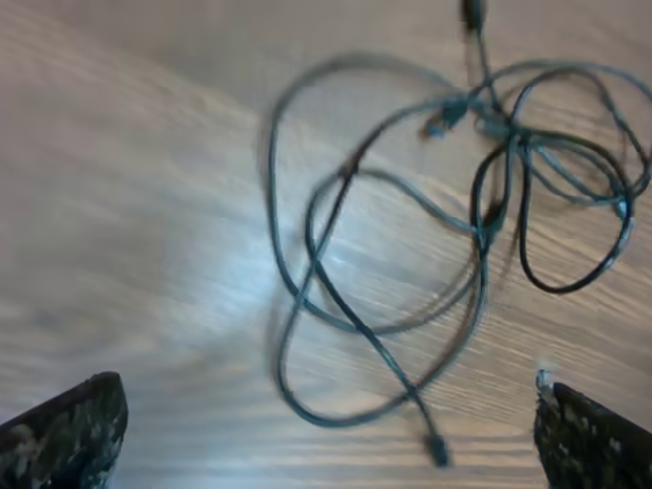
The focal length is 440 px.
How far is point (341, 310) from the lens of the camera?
306 millimetres

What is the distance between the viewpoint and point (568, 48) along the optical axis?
15.27 inches

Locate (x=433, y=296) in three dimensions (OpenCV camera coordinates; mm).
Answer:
(81, 39, 328)

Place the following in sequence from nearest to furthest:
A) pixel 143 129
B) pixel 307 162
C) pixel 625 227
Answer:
pixel 143 129, pixel 307 162, pixel 625 227

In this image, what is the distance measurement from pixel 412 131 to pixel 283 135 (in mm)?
100

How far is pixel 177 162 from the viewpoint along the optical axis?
11.17 inches

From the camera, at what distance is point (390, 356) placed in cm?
31.4

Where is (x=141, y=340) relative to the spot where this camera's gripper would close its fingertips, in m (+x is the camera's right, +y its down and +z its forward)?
(-0.113, 0.024, 0.174)

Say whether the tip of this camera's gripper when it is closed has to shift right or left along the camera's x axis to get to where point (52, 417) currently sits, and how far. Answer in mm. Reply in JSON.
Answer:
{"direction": "left", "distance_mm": 47}

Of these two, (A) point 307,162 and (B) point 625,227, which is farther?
(B) point 625,227

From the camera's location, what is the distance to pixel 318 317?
0.989 ft

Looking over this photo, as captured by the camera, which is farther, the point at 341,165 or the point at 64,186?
the point at 341,165

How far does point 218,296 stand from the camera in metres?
0.284

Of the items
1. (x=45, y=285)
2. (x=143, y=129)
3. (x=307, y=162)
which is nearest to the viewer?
(x=45, y=285)

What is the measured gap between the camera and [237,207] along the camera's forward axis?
292 mm

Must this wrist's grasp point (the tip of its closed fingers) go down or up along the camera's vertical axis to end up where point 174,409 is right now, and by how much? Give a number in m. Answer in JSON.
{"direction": "down", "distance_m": 0.067}

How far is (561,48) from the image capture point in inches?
15.16

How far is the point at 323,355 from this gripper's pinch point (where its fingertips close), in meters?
0.209

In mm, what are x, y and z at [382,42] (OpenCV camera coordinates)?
(43, -153, 334)

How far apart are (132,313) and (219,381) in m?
0.068

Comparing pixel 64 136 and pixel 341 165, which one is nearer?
pixel 64 136

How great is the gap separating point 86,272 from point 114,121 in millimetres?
94

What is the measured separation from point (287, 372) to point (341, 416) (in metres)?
0.049

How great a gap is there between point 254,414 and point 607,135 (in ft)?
1.258

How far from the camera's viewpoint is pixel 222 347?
282 millimetres

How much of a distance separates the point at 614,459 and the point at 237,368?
243 mm

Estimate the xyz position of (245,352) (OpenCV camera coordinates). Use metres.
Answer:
(-0.052, 0.070, 0.286)
